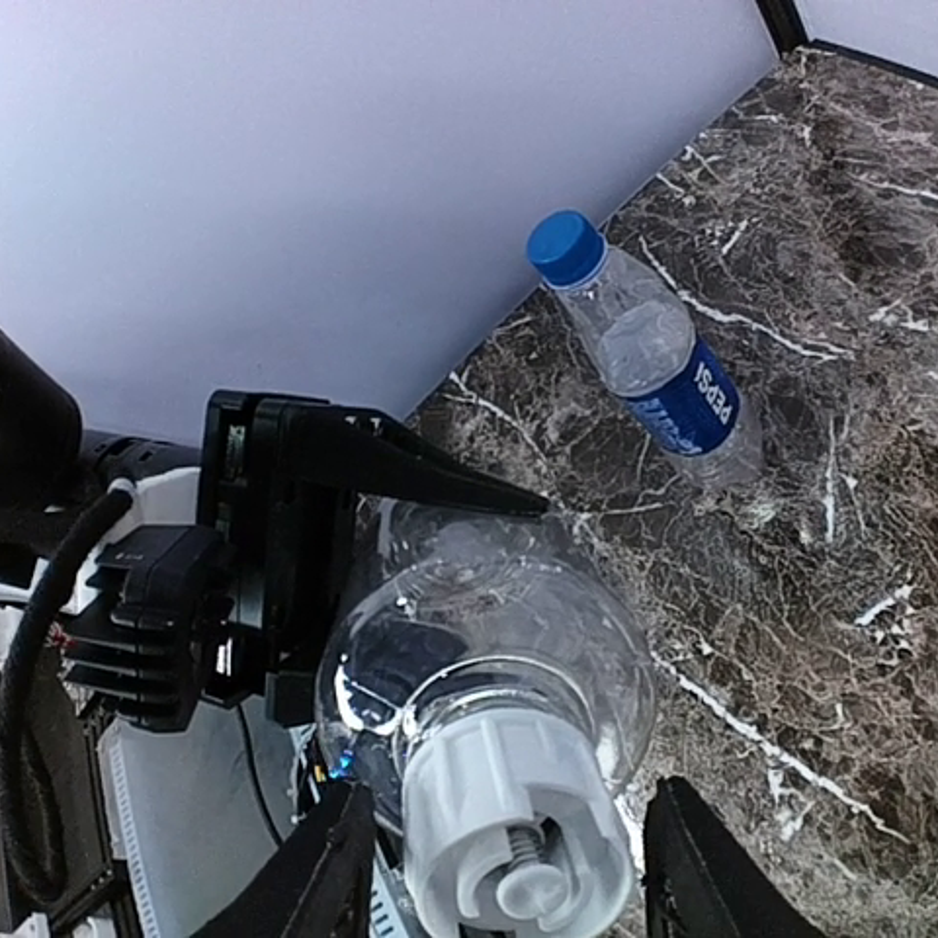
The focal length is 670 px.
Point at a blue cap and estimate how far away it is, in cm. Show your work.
Pixel: (563, 245)
Endpoints: (538, 271), (593, 227)
Span in the image = sqrt((593 - 538)^2 + (271 - 227)^2) = 70 px
Real span: about 2.9 cm
Depth = focal length * real span / span in the image = 670 * 2.9 / 70 = 27.8 cm
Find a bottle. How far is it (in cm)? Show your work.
Pixel: (647, 350)
Endpoints: (602, 381), (690, 319)
Span in the image = sqrt((690 - 602)^2 + (381 - 319)^2) = 108 px
Real span: about 5.2 cm
Depth = focal length * real span / span in the image = 670 * 5.2 / 108 = 32.3 cm
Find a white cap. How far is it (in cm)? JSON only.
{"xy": [499, 772], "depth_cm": 8.3}
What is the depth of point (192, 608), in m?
0.119
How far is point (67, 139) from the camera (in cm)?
38.7
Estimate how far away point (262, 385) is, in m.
0.603
